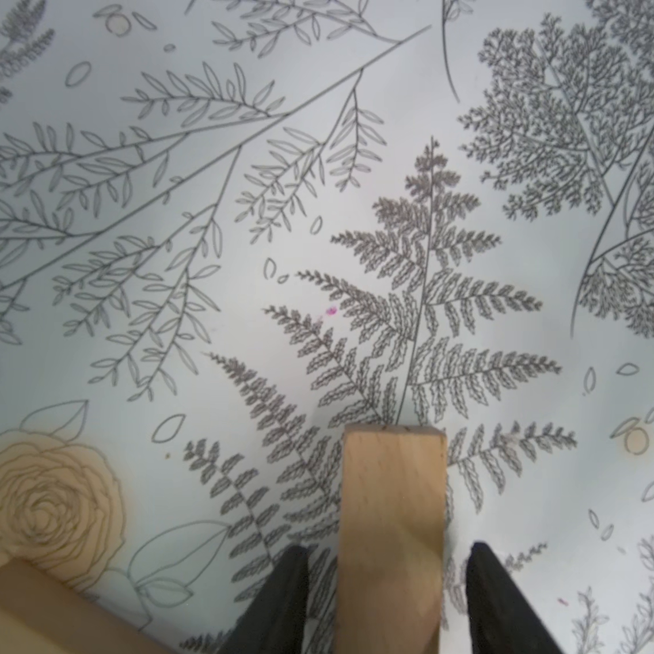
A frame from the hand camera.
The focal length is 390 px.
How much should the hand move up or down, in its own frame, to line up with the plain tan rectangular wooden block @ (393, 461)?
up by 2.5cm
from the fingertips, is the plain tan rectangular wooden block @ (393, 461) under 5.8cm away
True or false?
true
